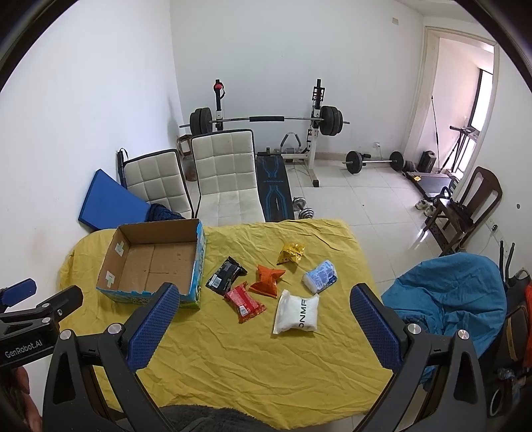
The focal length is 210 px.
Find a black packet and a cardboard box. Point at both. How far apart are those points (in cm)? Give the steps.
Black packet: pixel (222, 279), depth ~ 58.5 cm
Cardboard box: pixel (146, 255), depth ~ 63.5 cm
Gap across the image ~ 29.4 cm
Depth gap = 63.5 - 58.5 = 5.0 cm
Total distance = sqrt(gap across the image**2 + depth gap**2) = sqrt(29.4**2 + 5.0**2) = 29.8 cm
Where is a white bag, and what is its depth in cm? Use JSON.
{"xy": [296, 312], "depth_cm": 47.3}
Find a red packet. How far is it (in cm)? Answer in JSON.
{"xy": [246, 306], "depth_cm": 51.8}
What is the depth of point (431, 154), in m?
2.164
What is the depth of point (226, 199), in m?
1.305
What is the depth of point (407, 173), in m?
2.257
